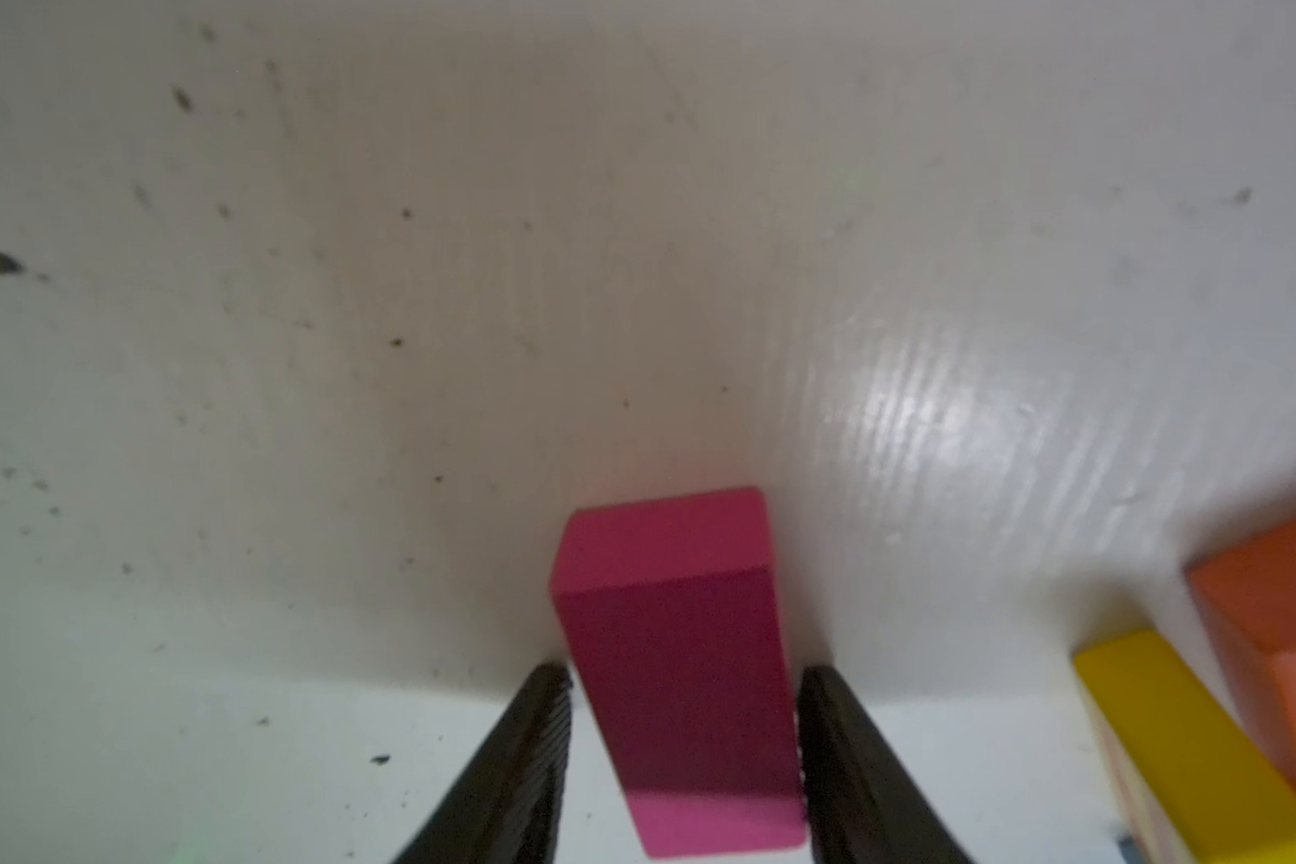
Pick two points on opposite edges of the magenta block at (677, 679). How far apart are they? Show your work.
Physical span ≈ 2.8 cm
Edges: (586, 691), (787, 665)
Span in pixels = sqrt((787 - 586)^2 + (691 - 665)^2) = 203 px
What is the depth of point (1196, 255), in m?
0.060
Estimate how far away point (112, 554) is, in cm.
8.4
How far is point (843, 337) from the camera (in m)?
0.067
